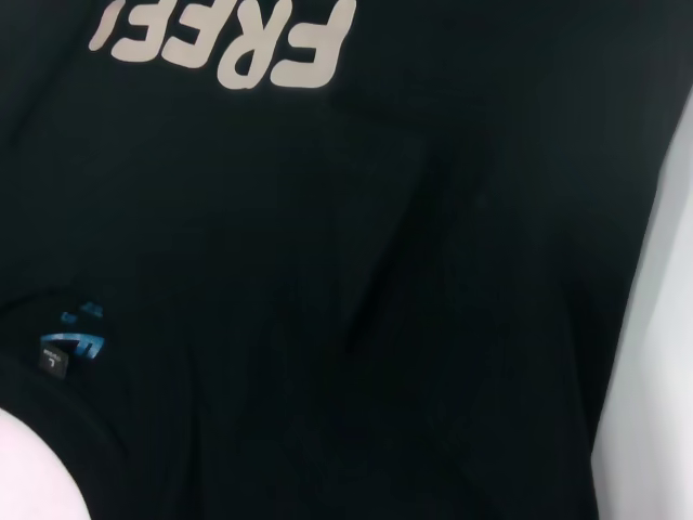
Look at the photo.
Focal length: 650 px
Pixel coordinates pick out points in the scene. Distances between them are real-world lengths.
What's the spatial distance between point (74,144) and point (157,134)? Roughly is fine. 6 cm
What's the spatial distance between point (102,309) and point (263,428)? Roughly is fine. 11 cm
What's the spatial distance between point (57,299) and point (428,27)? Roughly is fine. 22 cm
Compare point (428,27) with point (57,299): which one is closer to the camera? Point (428,27)
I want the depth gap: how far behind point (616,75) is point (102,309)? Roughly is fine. 7 cm
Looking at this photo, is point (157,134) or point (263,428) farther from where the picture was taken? Point (157,134)
